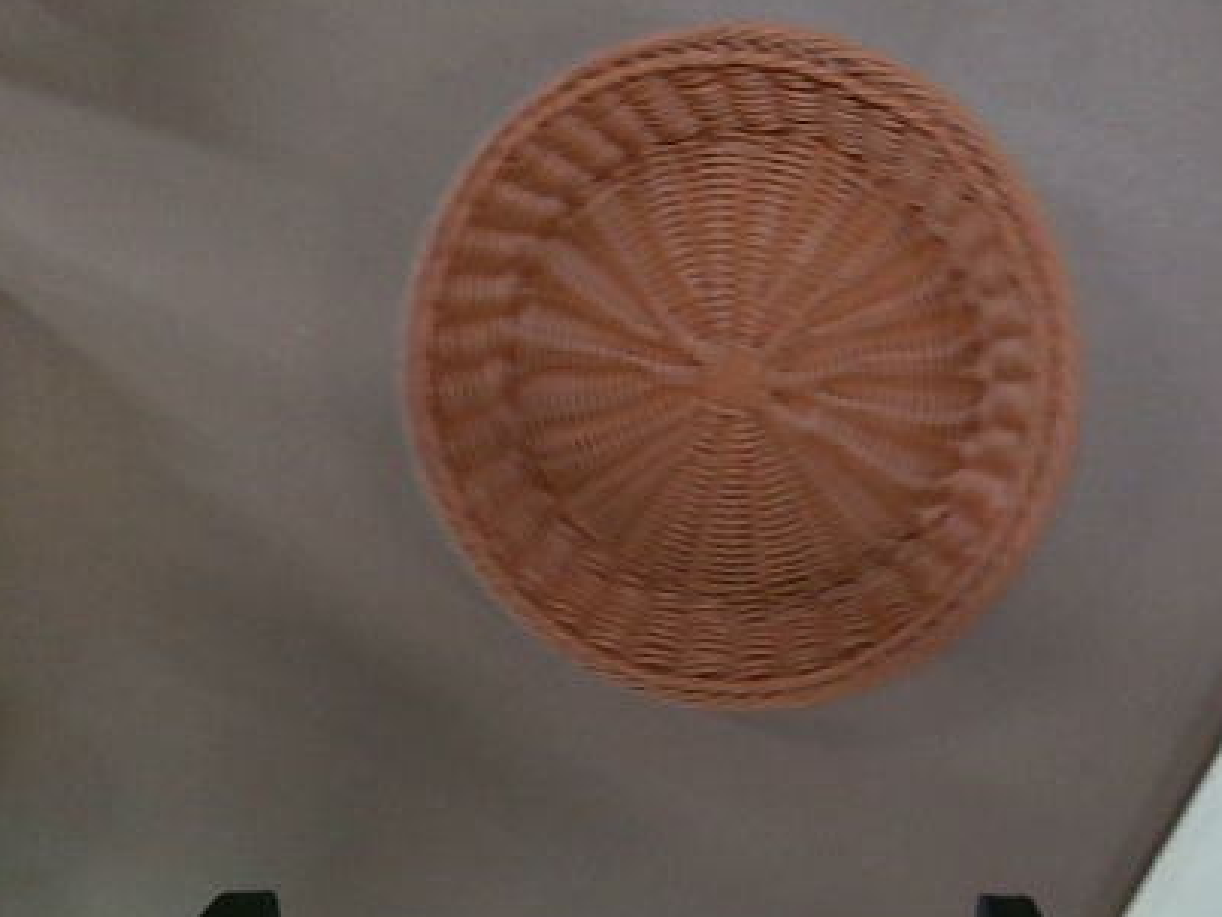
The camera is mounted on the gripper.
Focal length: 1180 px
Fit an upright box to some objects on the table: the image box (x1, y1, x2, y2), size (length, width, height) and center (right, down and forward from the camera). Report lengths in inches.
brown wicker basket: [405, 27, 1077, 708]; [11.1, 11.1, 2.4]; [2.1, -1.4, 20.8] in

